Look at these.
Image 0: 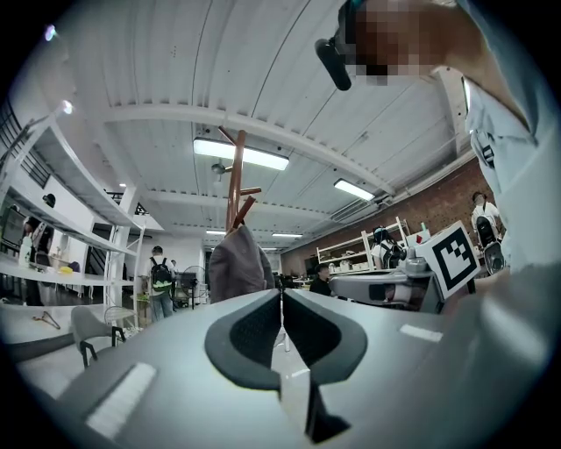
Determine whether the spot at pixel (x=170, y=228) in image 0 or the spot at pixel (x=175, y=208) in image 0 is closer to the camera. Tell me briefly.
The closer one is the spot at pixel (x=175, y=208) in image 0.
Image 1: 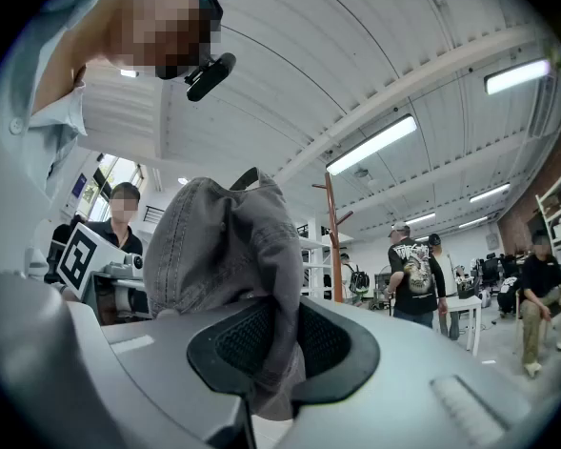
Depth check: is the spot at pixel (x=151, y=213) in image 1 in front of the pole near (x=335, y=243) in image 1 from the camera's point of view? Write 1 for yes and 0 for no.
0
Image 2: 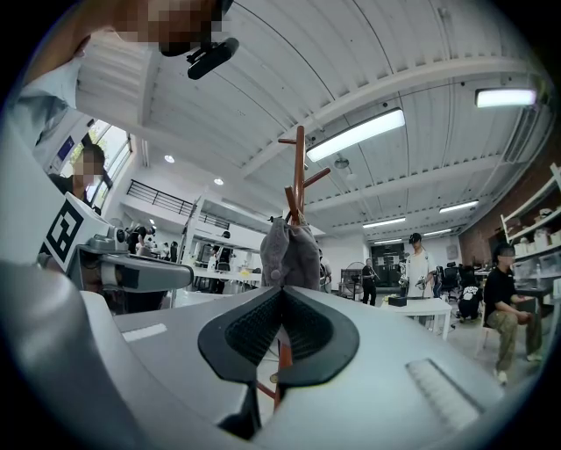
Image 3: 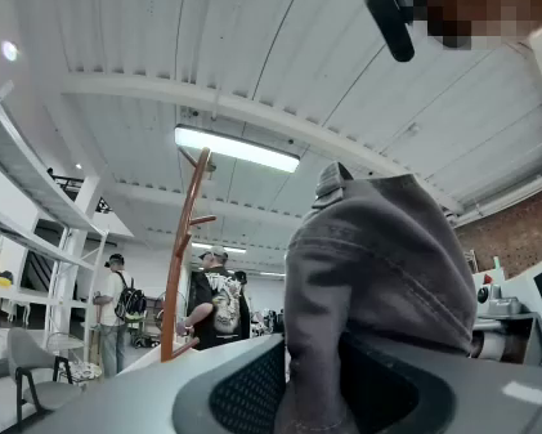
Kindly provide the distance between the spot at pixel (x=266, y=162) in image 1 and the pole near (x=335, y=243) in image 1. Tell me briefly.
About 2.10 meters.
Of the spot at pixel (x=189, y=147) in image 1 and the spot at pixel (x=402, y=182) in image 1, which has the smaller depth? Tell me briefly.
The spot at pixel (x=189, y=147) in image 1 is in front.
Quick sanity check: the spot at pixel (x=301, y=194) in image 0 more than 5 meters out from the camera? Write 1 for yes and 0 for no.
0
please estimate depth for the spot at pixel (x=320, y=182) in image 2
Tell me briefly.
2.69 meters, roughly.
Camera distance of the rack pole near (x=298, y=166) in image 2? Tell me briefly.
Looks like 0.40 meters.
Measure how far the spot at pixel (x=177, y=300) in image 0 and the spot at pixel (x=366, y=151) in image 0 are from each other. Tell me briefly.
7.27 meters or so.
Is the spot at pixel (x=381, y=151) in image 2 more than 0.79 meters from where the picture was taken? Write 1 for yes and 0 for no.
1
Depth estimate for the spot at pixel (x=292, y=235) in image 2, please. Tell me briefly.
That's 0.27 meters.
